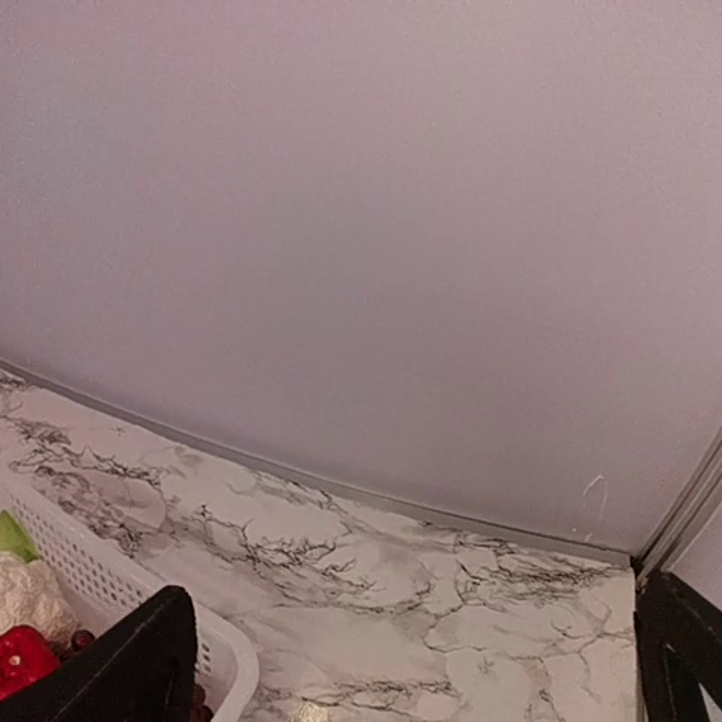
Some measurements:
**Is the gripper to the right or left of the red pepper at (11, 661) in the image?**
right

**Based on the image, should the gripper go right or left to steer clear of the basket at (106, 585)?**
right

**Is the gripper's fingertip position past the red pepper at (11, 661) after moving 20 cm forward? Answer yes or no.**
Yes.

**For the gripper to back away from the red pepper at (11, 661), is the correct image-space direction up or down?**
up

